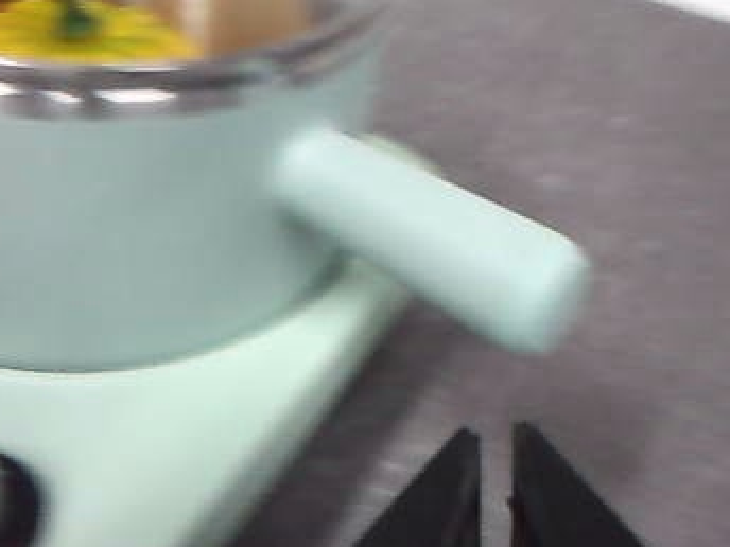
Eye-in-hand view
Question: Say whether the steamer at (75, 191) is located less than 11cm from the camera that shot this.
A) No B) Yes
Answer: A

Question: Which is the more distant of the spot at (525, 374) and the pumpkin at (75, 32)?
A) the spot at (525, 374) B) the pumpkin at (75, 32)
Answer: A

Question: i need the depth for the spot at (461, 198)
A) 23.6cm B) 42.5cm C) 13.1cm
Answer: A

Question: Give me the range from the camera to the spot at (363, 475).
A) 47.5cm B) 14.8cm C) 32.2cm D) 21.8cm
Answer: C

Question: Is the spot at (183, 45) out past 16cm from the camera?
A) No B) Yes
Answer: B

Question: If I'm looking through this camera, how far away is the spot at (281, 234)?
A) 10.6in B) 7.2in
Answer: A

